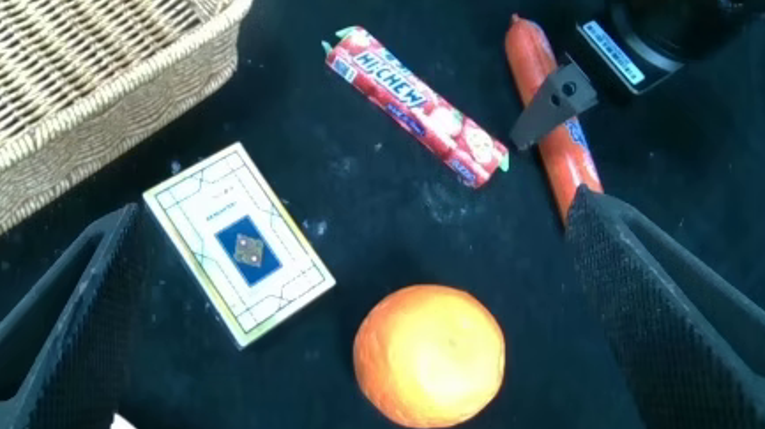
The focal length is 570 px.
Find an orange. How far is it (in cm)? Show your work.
Location: (430, 348)
Edges: (355, 357), (504, 357)
Size in pixels = 504 - 355 = 149 px
True size ≈ 6.9 cm
Depth = focal length · true size / size in pixels = 570 · 6.9 / 149 = 26.4 cm
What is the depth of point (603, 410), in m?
0.335
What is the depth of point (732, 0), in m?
0.260
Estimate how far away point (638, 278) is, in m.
0.095
